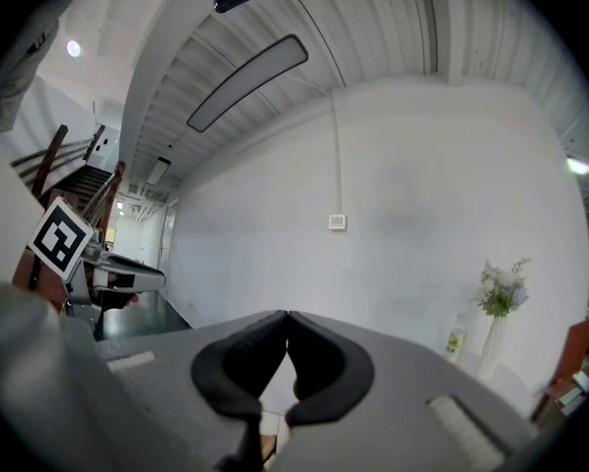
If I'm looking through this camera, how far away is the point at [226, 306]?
Around 1217 millimetres
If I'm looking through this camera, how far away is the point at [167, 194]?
Around 3260 millimetres
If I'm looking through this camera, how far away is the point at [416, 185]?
Around 651 millimetres
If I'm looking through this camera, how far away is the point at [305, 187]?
Around 1010 millimetres
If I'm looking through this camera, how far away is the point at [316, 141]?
Around 1036 millimetres
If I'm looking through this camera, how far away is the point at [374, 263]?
Around 709 millimetres
